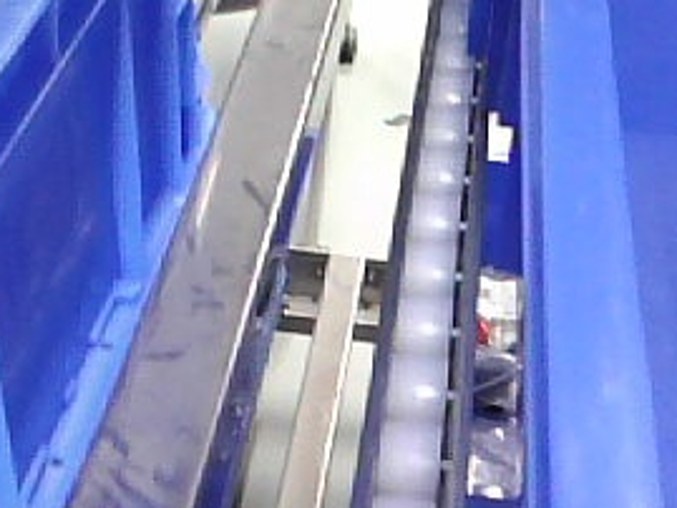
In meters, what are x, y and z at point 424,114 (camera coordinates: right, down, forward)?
(0.042, -0.069, 0.616)

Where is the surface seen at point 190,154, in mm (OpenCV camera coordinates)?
(-63, -42, 526)

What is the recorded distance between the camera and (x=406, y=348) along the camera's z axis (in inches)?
18.96

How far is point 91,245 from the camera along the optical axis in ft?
1.396

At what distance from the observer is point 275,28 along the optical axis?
2.090 feet

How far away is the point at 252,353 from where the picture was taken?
1.436 ft

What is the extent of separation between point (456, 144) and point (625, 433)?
0.409 meters

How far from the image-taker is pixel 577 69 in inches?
10.58

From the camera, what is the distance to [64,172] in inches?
14.60

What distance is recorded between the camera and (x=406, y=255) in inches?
20.69

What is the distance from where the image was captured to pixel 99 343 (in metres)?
0.444

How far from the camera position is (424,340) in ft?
1.591

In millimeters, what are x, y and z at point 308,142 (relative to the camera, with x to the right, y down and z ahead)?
(-13, -50, 553)

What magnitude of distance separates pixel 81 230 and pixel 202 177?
0.385 feet
